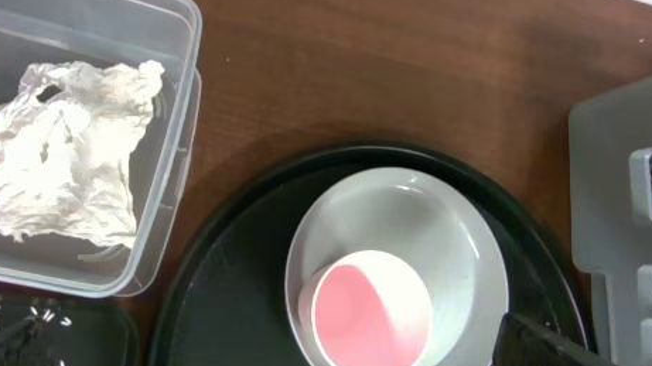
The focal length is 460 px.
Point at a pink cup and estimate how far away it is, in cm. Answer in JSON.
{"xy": [365, 307], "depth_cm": 28.6}
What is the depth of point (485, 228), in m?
0.38
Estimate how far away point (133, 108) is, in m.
0.34
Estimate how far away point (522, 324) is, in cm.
8.6
